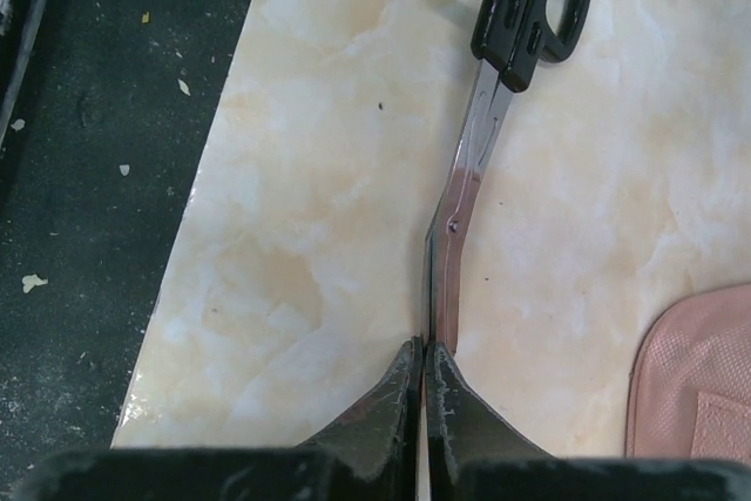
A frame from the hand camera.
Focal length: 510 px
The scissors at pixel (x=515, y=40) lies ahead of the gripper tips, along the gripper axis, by 0.065 m.
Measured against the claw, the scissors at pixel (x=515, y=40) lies right.
